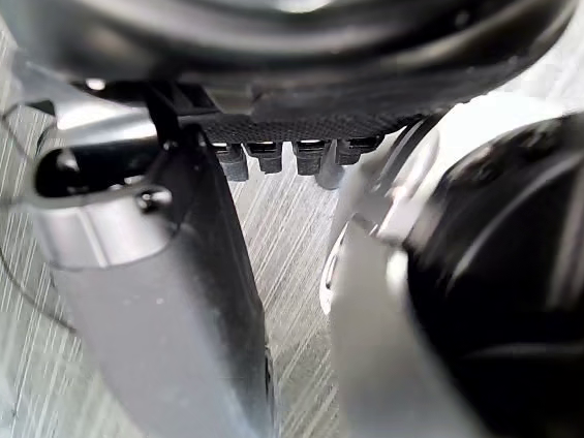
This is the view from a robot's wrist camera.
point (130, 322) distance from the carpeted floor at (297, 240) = 65.3cm.
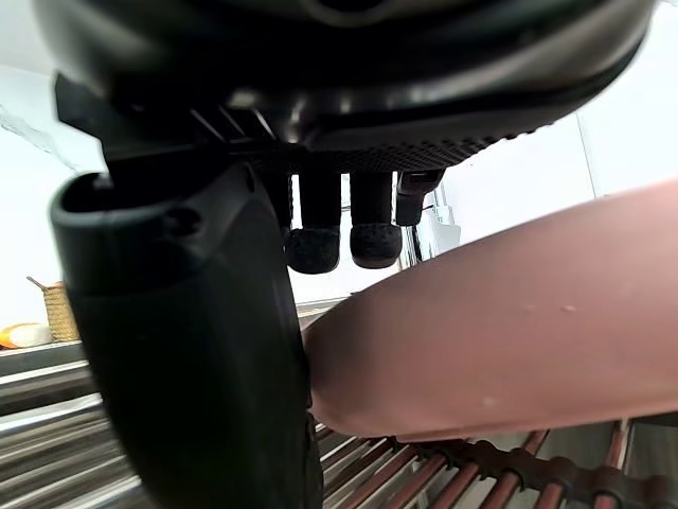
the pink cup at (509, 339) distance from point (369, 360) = 3.5cm.
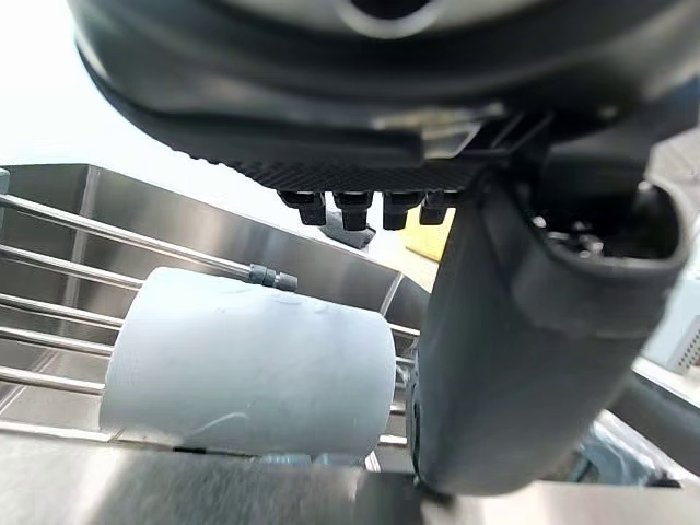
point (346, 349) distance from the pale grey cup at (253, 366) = 4.5cm.
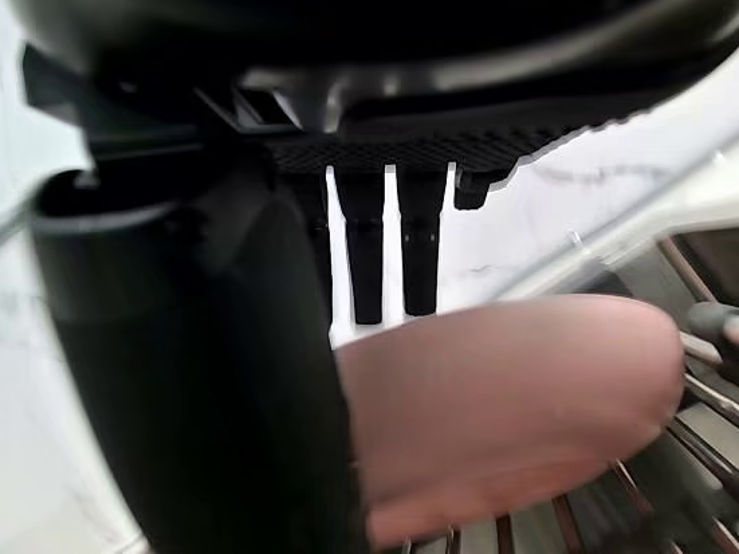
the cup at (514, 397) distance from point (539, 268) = 33.1cm.
